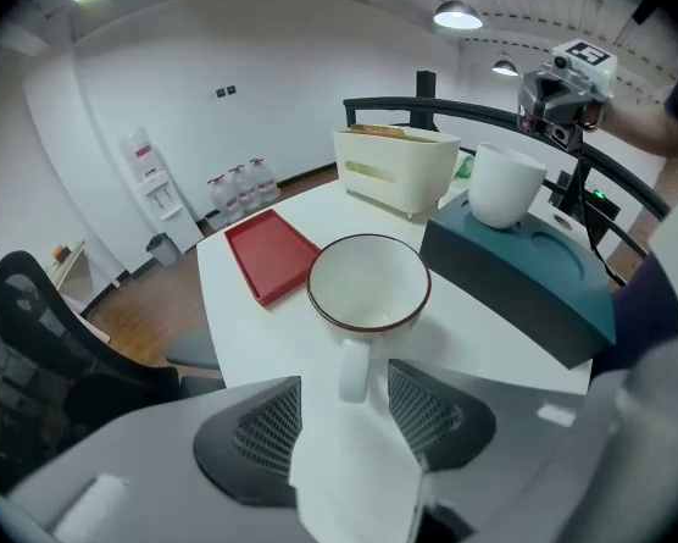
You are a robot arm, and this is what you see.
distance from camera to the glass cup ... not in this picture
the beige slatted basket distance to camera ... 25.6 centimetres
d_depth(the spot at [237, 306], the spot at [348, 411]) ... 8.4 centimetres
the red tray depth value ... 27.4 centimetres
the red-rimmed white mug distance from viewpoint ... 15.8 centimetres
